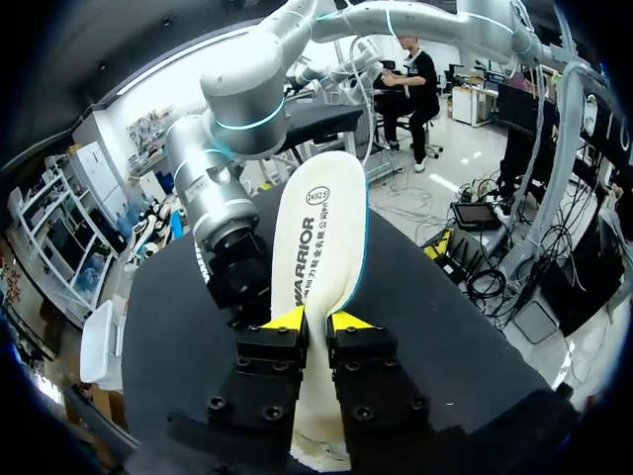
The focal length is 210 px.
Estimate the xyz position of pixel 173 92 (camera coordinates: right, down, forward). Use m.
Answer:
(-2.858, -2.765, 2.669)

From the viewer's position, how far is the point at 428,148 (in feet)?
6.714

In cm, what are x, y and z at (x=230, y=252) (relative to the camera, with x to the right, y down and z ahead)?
(-10.6, 2.4, 23.7)

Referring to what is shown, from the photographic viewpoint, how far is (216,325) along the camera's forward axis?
302 mm

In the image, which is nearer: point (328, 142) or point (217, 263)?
point (217, 263)

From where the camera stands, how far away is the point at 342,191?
133mm

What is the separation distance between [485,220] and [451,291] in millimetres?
842

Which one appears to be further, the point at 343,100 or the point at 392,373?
the point at 343,100

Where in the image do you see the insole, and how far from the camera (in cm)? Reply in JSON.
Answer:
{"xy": [321, 238], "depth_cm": 13.2}

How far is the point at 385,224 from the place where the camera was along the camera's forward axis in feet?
1.251

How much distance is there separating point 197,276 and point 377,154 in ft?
5.331

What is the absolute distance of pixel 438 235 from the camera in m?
1.209

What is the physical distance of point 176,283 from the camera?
15.66 inches

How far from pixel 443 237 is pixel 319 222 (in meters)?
1.295

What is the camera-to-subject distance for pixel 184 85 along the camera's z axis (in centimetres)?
269.7

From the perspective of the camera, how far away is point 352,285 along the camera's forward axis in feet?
0.381

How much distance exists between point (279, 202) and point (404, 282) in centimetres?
35.7
